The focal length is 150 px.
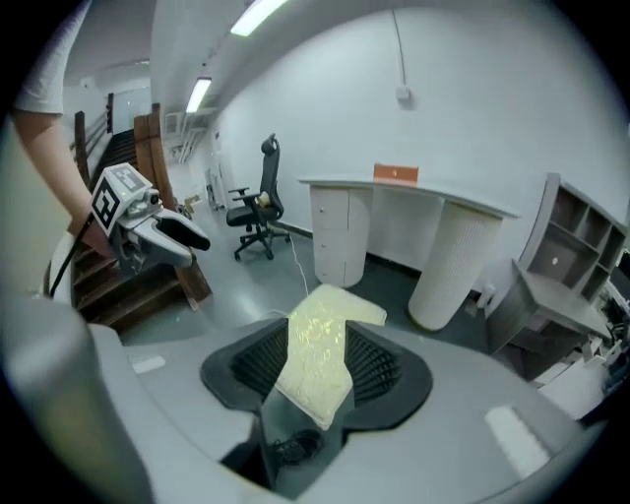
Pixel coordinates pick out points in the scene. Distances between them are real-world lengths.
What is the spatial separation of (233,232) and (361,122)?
2.226m

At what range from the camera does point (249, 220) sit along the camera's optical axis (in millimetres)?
1310

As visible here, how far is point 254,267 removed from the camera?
1410 mm

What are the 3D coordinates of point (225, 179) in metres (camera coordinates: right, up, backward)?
(-2.143, 1.614, -3.020)

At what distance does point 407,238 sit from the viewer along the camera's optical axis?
1078 millimetres

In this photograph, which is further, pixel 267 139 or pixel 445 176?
pixel 267 139

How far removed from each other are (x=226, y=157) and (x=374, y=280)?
11.531 feet

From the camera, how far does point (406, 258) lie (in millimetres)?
1149

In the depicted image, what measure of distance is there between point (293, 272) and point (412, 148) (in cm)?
133.4

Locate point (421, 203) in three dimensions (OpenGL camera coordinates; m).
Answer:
(0.735, 0.314, -0.897)

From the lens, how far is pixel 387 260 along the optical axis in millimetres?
1276

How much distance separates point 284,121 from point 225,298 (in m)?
1.859

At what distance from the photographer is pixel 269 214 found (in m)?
1.428

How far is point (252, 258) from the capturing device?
1.540 metres

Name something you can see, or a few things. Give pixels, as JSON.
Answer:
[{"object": "stool", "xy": [330, 316]}]

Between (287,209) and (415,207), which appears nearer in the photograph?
(415,207)

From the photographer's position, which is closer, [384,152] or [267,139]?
[384,152]

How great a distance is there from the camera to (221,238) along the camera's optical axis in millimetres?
2044
